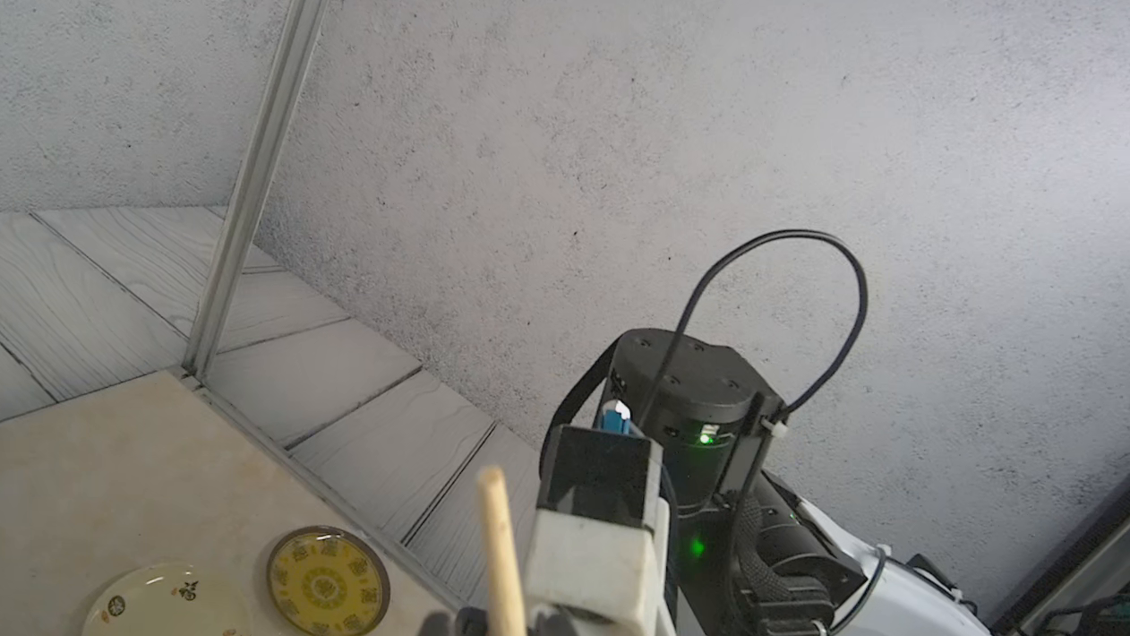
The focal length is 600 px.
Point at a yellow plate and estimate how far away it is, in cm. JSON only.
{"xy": [329, 591], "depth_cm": 70.1}
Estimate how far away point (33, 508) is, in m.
0.630
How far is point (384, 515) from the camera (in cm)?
86.3
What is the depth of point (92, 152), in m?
0.661
